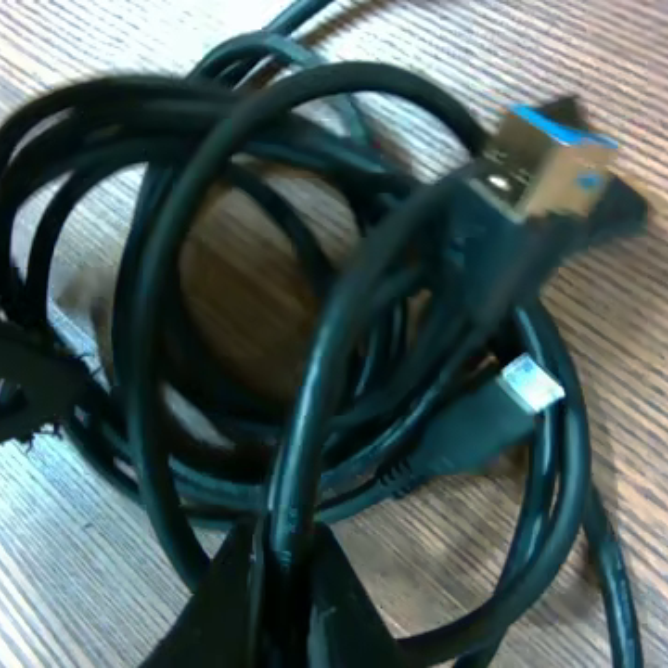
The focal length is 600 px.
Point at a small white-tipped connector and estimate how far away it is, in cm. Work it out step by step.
Location: (533, 386)
Endpoints: (509, 365), (549, 406)
Apparent span = sqrt((549 - 509)^2 + (406 - 365)^2) = 57 px
Physical span: about 1.1 cm
Distance from the camera = focal length * physical span / apparent span = 600 * 1.1 / 57 = 11.6 cm
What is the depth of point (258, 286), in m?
0.162
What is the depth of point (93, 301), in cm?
18.2
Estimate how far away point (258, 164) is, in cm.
16.2
